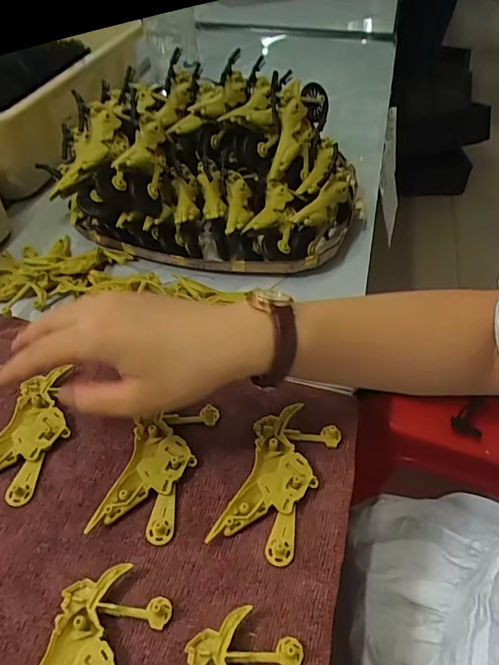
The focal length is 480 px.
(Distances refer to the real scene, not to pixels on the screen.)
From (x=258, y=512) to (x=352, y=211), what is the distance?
1.056ft

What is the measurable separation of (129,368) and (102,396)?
1.05 inches

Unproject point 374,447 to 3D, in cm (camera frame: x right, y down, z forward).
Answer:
(18.2, 16.7, 69.5)

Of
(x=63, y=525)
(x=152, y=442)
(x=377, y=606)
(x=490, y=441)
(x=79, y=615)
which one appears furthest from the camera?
(x=490, y=441)

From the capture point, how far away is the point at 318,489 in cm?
30.3

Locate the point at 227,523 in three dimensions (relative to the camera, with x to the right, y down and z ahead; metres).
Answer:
(-0.013, 0.113, 0.284)

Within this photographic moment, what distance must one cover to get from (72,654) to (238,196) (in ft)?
1.208

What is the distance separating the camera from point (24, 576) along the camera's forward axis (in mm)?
272

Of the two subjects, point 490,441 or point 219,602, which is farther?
point 490,441

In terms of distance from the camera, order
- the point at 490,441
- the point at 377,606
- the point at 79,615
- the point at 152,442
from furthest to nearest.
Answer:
the point at 490,441, the point at 377,606, the point at 152,442, the point at 79,615

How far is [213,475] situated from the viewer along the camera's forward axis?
0.312m

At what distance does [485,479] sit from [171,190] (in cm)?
57.6

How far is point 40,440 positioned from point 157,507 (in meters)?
0.094

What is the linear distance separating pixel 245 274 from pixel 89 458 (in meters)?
0.213

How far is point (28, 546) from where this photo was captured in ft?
0.931

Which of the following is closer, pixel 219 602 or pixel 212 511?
pixel 219 602

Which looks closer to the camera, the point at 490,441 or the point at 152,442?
the point at 152,442

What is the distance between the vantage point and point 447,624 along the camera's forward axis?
1.015ft

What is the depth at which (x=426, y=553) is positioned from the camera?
1.220 ft

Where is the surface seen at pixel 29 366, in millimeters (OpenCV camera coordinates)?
(-120, 19, 262)

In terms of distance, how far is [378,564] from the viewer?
381 millimetres

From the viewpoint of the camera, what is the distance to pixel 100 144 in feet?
1.392

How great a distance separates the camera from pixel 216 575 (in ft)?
0.895
